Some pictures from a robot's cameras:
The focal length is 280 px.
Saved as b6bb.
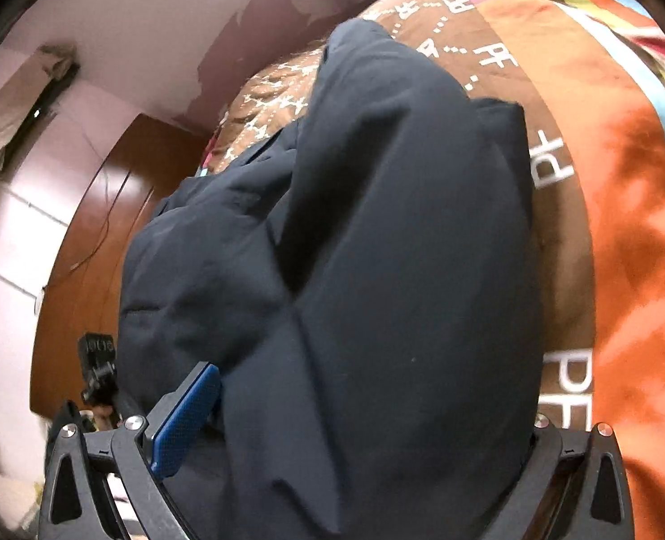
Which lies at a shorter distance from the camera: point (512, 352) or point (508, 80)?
Point (512, 352).

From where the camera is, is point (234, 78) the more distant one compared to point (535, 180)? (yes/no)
Yes.

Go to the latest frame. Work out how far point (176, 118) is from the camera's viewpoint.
About 111 centimeters.

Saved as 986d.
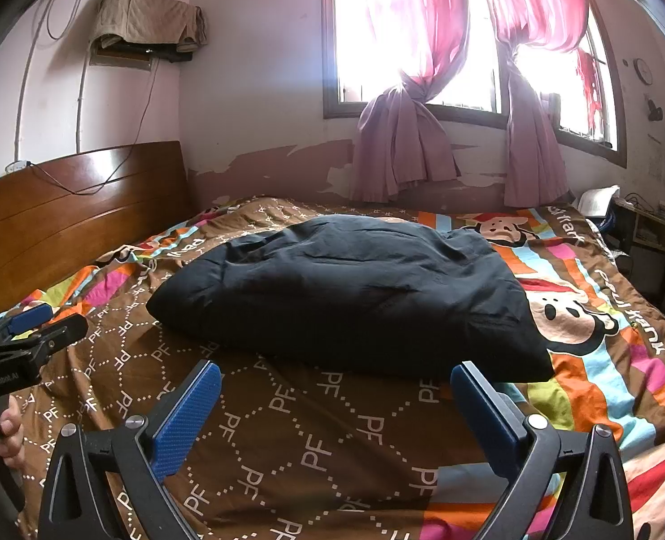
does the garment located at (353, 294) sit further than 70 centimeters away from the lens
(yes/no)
No.

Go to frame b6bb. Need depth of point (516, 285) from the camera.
About 7 centimeters.

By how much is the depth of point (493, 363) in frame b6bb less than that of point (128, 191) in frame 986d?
93 centimeters.

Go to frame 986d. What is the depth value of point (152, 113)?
About 109 centimeters.

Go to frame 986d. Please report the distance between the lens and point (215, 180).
About 143 centimeters.

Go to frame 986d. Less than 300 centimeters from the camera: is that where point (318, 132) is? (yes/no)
Yes.

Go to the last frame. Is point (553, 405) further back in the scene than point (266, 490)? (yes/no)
Yes.

